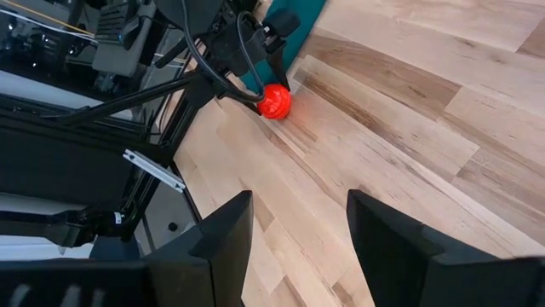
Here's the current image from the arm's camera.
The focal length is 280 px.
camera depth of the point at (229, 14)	31.5 centimeters
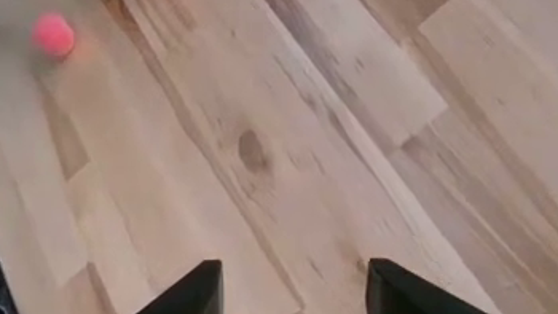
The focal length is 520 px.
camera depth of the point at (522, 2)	27.8 centimeters
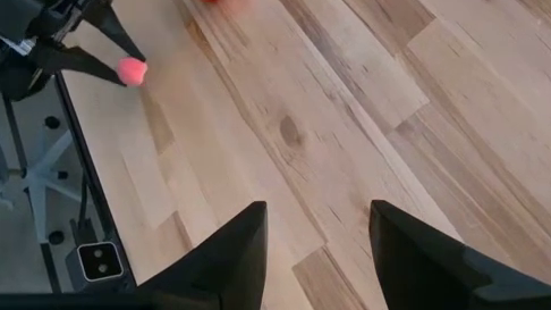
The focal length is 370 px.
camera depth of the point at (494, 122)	25.1 centimeters
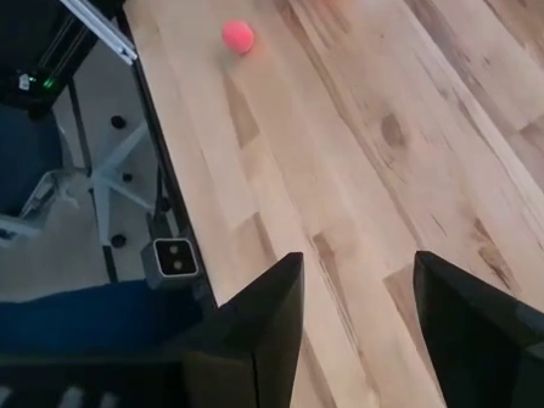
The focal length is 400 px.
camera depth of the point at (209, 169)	45.1 centimeters
